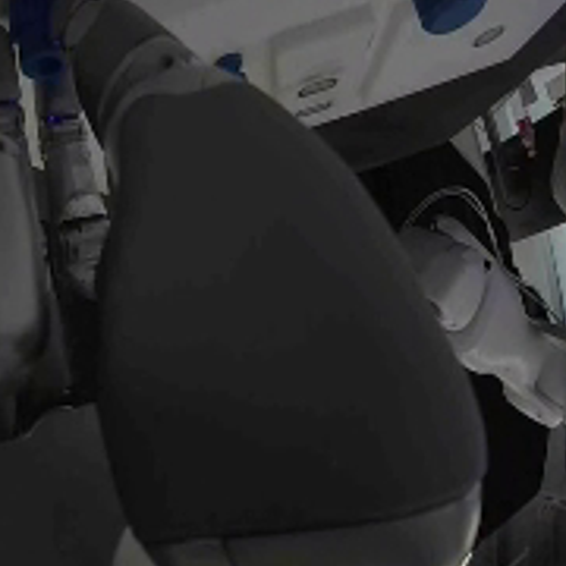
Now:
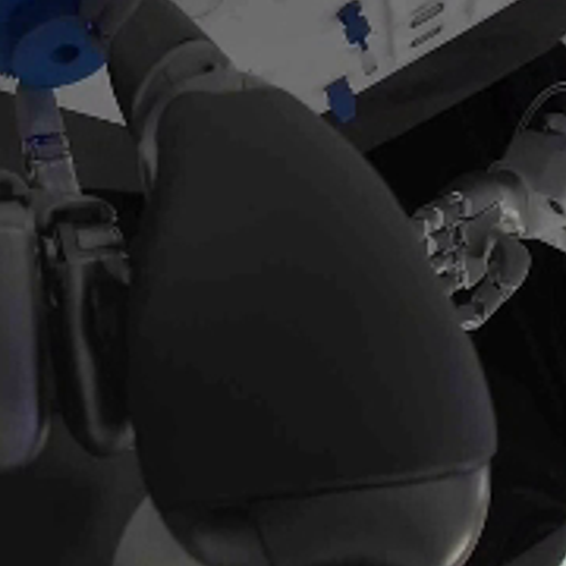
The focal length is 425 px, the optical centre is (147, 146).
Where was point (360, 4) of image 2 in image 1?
[241, 58]
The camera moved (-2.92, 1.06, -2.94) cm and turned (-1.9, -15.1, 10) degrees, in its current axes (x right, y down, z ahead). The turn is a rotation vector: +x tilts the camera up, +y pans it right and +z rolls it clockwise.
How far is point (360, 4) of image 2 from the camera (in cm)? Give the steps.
Match in image 1: (241, 58)
Lens distortion: too large to triangulate
Estimated depth ≈ 20.6 cm
